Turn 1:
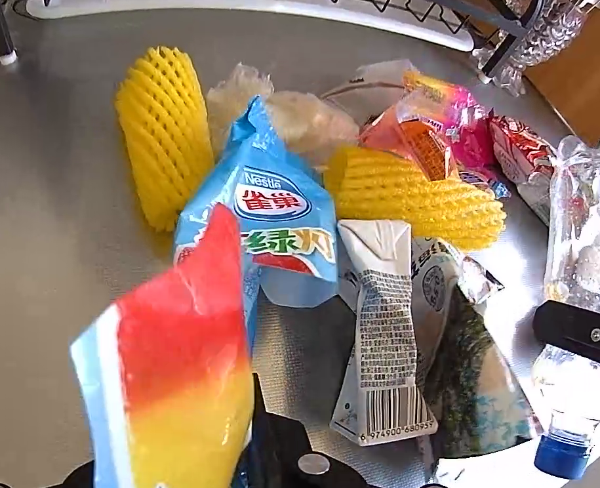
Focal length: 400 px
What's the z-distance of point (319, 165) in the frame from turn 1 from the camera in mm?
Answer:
204 millimeters
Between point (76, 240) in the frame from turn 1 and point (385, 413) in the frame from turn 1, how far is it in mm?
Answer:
150 millimeters
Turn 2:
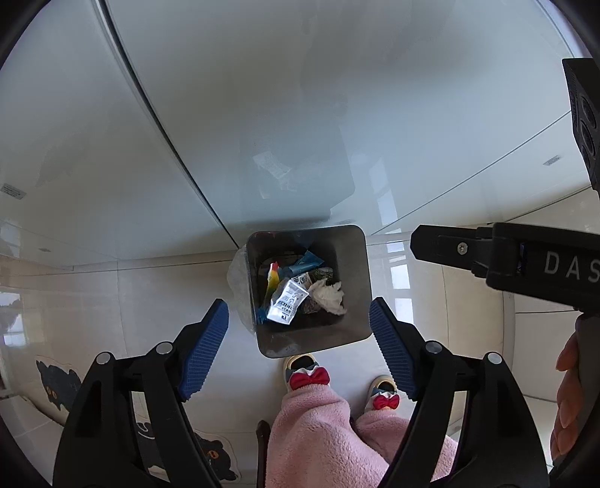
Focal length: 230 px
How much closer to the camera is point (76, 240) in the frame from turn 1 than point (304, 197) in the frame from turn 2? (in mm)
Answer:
136 millimeters
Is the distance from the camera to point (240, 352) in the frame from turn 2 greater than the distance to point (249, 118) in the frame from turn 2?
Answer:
yes
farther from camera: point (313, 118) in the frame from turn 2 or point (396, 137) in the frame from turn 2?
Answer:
point (396, 137) in the frame from turn 2
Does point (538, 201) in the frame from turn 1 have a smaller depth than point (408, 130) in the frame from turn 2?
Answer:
no
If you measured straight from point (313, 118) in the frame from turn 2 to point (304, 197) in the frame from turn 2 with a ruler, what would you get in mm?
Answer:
159 millimeters
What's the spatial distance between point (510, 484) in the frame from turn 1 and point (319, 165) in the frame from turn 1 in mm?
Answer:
209 millimeters
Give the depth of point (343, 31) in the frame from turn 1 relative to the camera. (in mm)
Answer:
300 millimeters
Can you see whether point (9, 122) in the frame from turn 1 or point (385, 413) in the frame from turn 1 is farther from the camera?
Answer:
point (9, 122) in the frame from turn 1
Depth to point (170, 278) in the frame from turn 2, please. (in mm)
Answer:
611 millimeters
